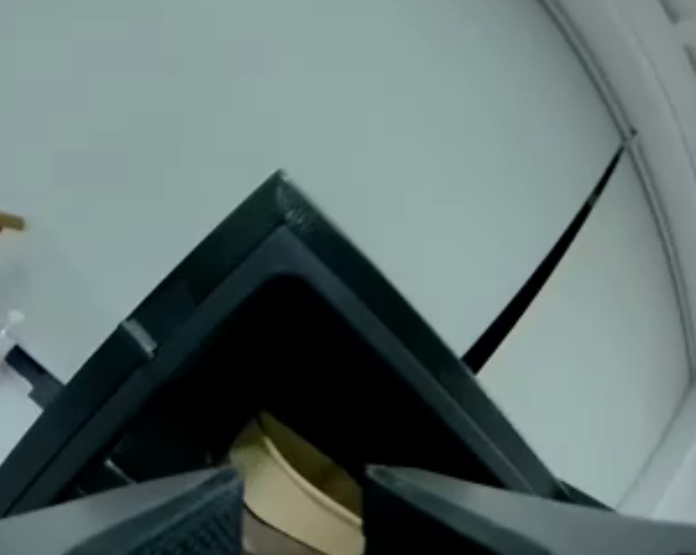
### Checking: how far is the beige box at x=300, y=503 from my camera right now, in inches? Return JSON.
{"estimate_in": 9}

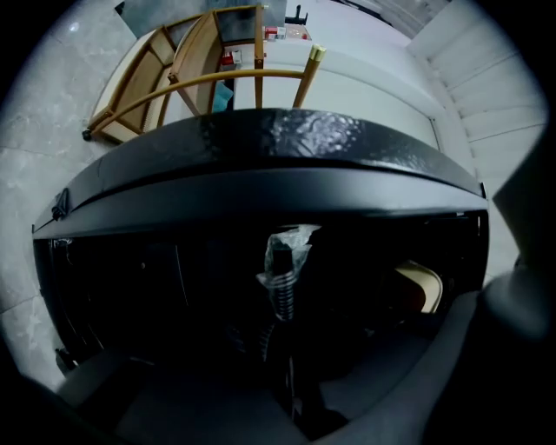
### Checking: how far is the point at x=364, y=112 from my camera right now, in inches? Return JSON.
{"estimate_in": 27}

